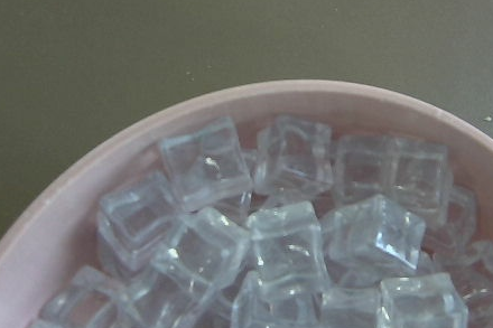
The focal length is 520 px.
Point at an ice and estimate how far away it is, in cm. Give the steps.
Pixel: (206, 168)
Endpoints: (169, 177), (241, 152)
Apparent size = √((241 - 169)² + (177 - 152)²) = 76 px
Actual size ≈ 2.5 cm
Depth = focal length × actual size / apparent size = 520 × 2.5 / 76 = 17.1 cm
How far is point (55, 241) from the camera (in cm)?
16.4
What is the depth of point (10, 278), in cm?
14.9
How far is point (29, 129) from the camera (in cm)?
23.2
